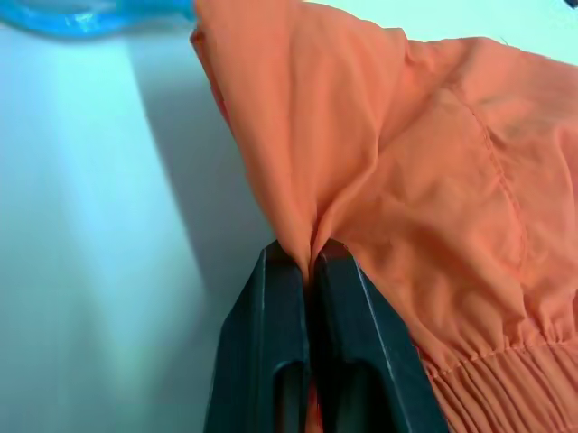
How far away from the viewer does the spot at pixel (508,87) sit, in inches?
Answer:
~6 in
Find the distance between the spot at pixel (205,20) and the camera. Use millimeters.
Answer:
~91 mm
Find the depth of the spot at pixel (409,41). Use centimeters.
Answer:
~16 cm
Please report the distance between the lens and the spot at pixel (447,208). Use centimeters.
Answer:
~11 cm
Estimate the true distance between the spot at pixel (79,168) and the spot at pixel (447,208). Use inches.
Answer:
~5 in
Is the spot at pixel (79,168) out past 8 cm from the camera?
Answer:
yes
